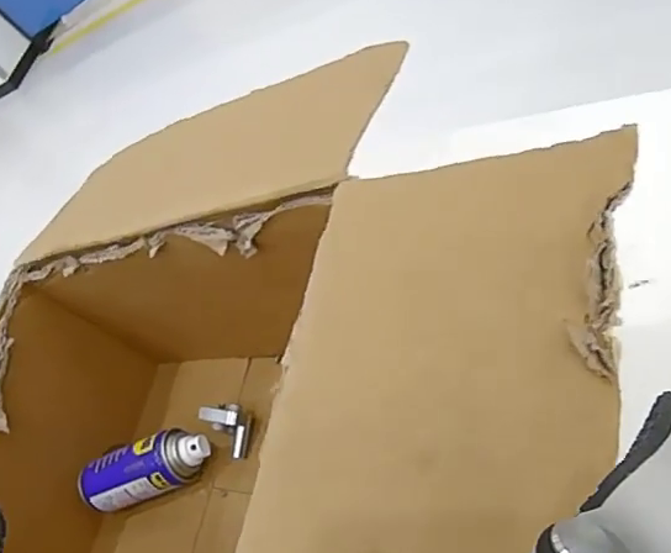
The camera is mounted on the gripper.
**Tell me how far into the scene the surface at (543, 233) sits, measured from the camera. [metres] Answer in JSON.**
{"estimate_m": 0.209}

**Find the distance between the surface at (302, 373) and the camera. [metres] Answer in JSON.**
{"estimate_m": 0.226}

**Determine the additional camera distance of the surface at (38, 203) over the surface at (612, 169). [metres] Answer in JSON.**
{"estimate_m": 2.652}

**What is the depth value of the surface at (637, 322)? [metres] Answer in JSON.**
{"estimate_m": 0.335}

